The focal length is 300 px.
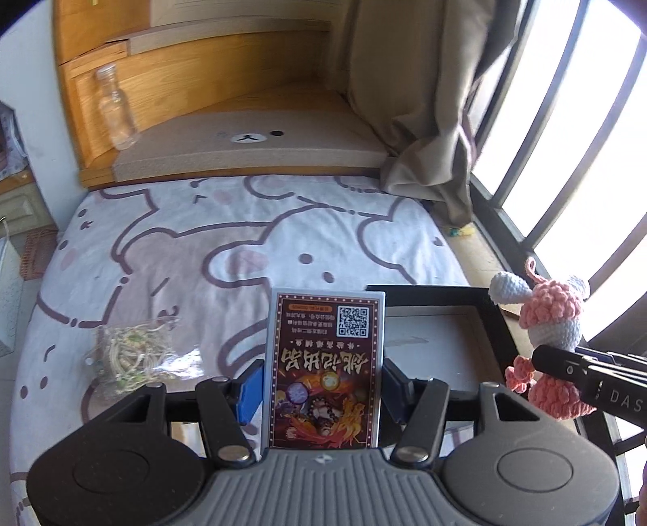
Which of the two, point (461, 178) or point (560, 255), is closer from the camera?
point (560, 255)

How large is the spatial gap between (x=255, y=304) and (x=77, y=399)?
0.877ft

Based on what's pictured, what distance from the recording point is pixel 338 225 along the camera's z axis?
49.2 centimetres

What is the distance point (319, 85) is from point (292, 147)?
0.494 metres

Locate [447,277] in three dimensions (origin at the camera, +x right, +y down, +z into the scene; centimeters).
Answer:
(20.6, -3.0, 47.1)

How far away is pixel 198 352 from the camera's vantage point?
31.8 centimetres

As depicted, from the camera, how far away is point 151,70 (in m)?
0.412

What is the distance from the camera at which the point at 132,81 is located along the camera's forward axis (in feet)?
1.292

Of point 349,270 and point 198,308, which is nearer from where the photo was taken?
point 198,308

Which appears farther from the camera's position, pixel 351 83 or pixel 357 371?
pixel 351 83

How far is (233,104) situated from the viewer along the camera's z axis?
2.038 ft

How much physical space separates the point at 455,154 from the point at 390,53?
0.285 metres

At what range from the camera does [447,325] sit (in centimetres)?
40.4

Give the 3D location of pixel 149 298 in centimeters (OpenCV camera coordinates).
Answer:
(-23.0, 0.4, 35.3)

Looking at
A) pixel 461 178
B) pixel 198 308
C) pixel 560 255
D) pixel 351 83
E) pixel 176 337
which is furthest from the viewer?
pixel 351 83

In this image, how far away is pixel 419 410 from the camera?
0.259 feet

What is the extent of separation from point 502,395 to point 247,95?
86.8 cm

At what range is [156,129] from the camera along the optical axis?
0.512 meters

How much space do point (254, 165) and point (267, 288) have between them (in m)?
0.273

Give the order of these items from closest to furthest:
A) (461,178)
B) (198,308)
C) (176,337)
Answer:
(176,337), (198,308), (461,178)

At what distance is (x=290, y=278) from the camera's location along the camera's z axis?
408 millimetres

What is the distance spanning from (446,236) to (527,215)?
0.195m

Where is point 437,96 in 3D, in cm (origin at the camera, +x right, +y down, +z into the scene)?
(21.4, -37.1, 44.4)
